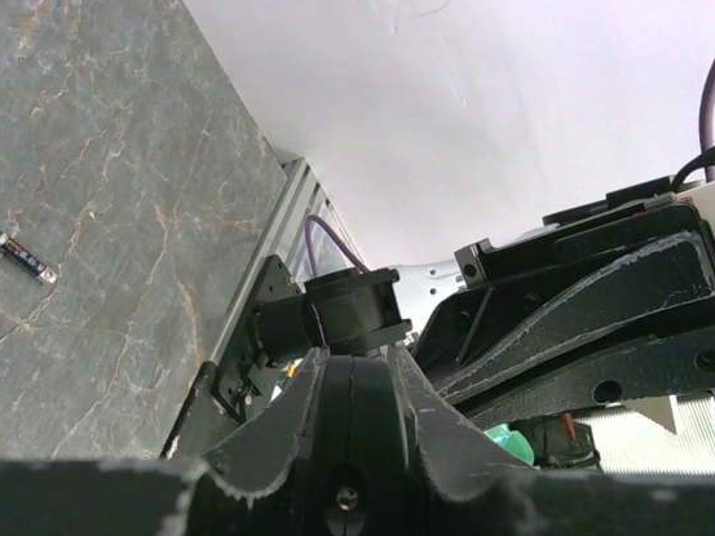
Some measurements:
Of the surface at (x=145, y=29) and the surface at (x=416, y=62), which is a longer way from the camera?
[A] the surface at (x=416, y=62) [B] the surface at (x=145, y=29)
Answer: [A] the surface at (x=416, y=62)
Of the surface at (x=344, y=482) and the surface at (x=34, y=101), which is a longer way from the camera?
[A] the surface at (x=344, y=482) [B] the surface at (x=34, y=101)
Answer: [B] the surface at (x=34, y=101)
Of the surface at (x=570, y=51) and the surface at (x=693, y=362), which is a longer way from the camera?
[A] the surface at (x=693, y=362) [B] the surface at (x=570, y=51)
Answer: [B] the surface at (x=570, y=51)
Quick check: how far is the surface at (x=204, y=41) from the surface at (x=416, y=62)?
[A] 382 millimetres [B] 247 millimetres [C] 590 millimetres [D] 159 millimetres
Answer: [B] 247 millimetres
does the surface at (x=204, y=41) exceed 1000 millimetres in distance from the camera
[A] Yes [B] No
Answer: [B] No
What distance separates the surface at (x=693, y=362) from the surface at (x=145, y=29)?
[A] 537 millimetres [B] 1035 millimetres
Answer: [A] 537 millimetres
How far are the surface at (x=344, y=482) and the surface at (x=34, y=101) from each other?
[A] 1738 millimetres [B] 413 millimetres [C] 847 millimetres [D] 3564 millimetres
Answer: [B] 413 millimetres
